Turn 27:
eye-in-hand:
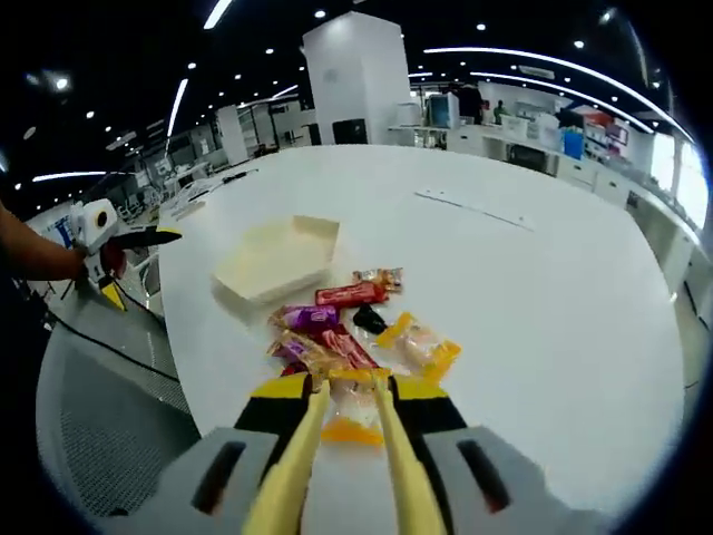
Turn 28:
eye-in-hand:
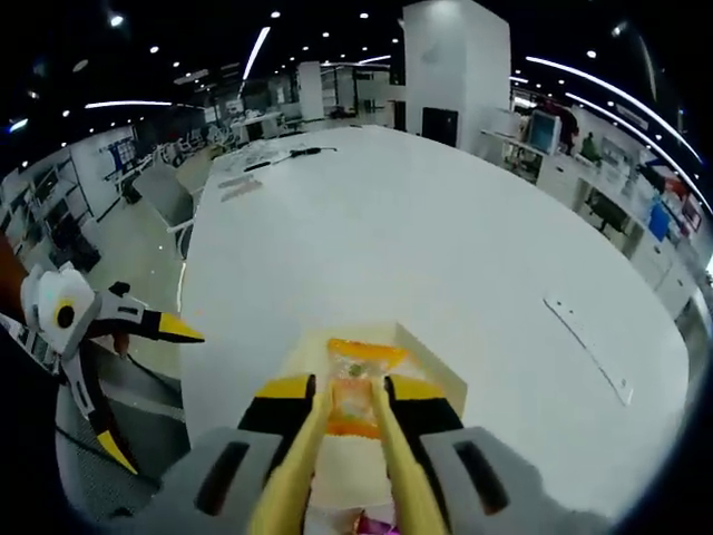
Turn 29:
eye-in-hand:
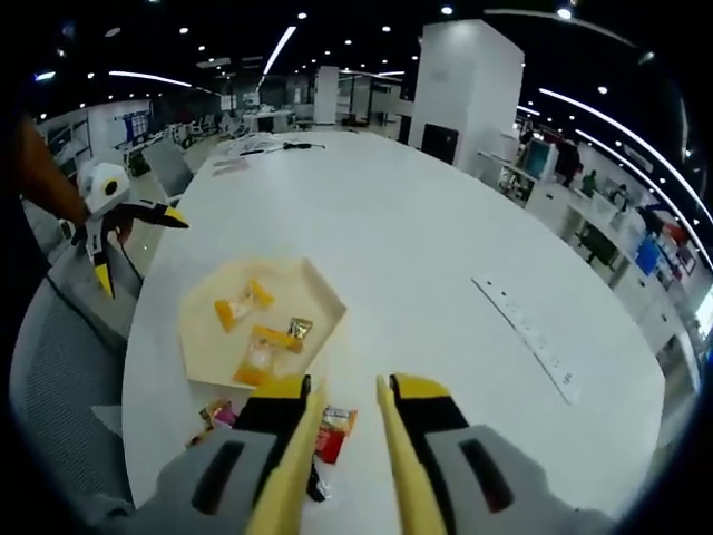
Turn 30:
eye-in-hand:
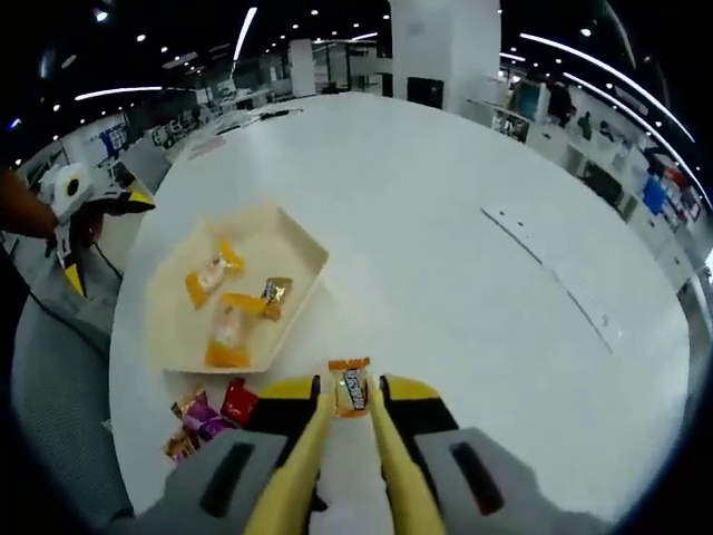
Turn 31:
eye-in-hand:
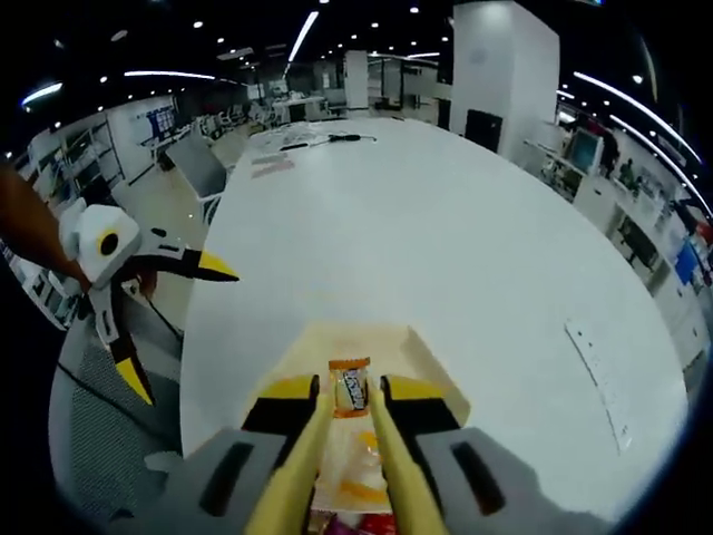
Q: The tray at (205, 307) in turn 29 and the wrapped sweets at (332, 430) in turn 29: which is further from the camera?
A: tray
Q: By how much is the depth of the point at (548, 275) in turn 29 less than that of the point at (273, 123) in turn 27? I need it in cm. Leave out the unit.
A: 468.9
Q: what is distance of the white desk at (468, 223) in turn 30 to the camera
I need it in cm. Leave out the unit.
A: 28.9
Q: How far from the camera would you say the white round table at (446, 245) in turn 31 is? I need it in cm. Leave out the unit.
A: 39.9
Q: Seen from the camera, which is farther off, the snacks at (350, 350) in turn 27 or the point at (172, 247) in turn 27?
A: point at (172, 247) in turn 27
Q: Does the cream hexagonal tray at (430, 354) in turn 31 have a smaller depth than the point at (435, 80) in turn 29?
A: Yes
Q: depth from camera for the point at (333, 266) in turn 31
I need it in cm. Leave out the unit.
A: 36.8
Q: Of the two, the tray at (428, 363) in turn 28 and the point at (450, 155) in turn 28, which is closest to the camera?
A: tray at (428, 363) in turn 28
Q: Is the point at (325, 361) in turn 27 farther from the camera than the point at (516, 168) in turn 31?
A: No
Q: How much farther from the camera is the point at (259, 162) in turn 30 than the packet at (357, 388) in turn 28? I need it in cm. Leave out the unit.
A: 34.9
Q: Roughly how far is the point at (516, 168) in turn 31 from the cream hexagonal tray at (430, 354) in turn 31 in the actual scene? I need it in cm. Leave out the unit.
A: 98.9
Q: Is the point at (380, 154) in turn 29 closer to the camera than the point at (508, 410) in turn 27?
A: No
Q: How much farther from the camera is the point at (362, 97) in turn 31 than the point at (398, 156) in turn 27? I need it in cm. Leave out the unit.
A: 382.1
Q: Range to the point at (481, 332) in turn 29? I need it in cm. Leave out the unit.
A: 29.7
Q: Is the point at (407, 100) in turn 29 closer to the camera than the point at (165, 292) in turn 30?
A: No
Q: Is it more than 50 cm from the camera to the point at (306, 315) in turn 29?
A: No
